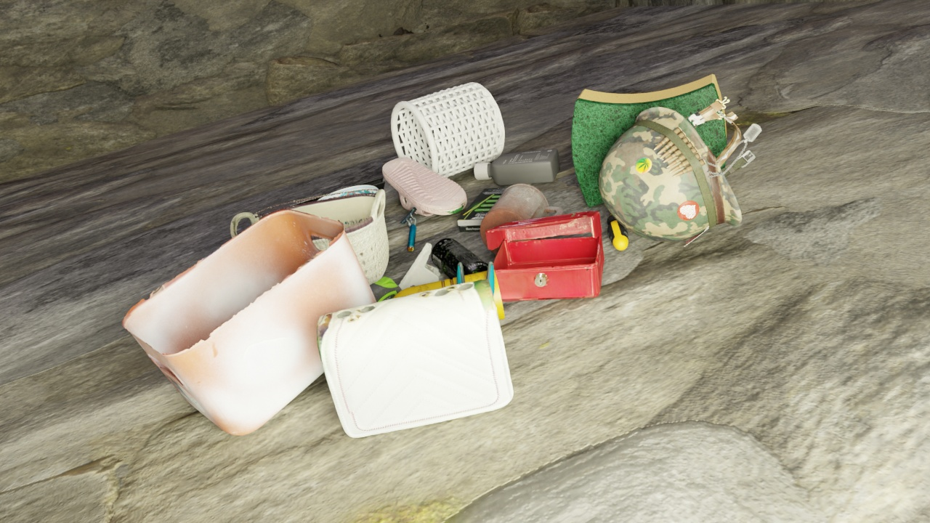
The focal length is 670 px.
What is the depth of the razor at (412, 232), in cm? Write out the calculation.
Edge pixels: (412, 208), (412, 251)
Real size parallel to the image plane ≈ 8.1 cm
Apparent size = 251 − 208 = 43 px
Depth = focal length × real size / apparent size = 670 × 8.1 / 43 = 126.2 cm
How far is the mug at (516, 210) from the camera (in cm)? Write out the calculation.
Edge pixels: (482, 240), (560, 208)
Real size parallel to the image plane ≈ 13.8 cm
Apparent size = √((560 − 482)² + (240 − 208)²) = 84 px
Depth = focal length × real size / apparent size = 670 × 13.8 / 84 = 110.1 cm
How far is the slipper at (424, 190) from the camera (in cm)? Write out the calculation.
Edge pixels: (382, 168), (461, 209)
Real size parallel to the image plane ≈ 18.1 cm
Apparent size = √((461 − 382)² + (209 − 168)²) = 89 px
Depth = focal length × real size / apparent size = 670 × 18.1 / 89 = 136.3 cm
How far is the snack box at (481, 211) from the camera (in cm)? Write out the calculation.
Edge pixels: (492, 188), (464, 231)
Real size parallel to the image plane ≈ 9.6 cm
Apparent size = √((492 − 464)² + (231 − 188)²) = 51 px
Depth = focal length × real size / apparent size = 670 × 9.6 / 51 = 126.1 cm
